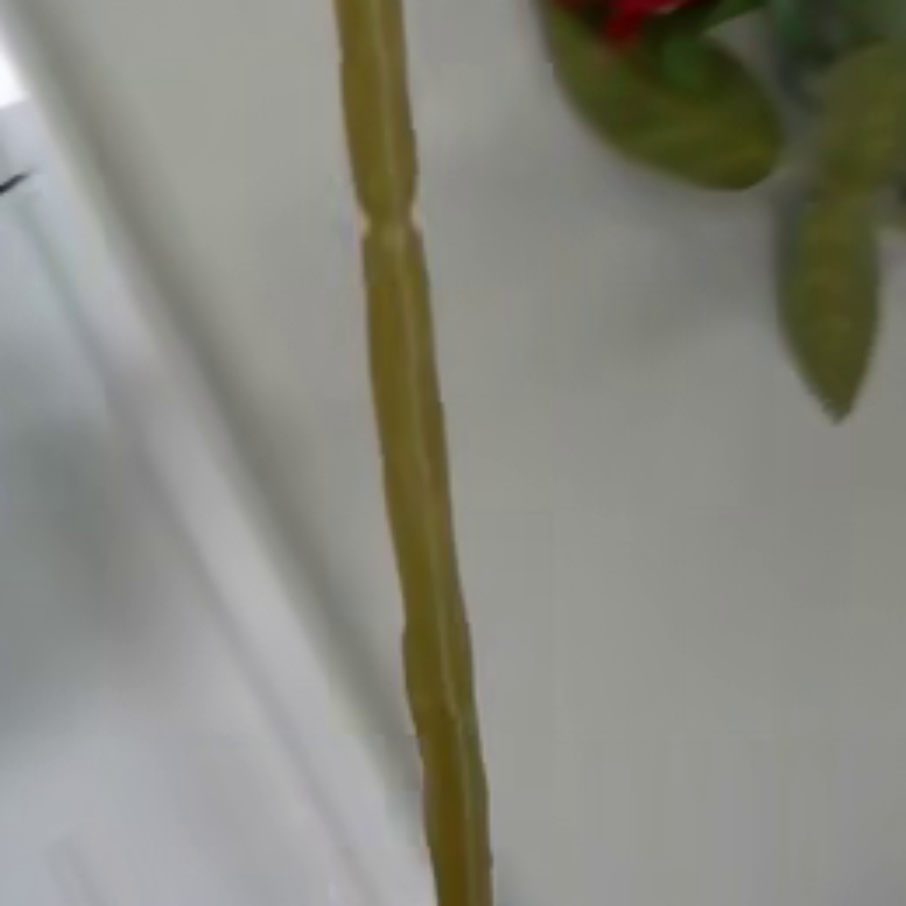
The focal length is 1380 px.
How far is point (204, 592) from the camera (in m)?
0.324
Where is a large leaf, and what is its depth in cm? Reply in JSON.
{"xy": [722, 127], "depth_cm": 36.0}
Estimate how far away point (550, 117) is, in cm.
36.5
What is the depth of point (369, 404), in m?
0.344
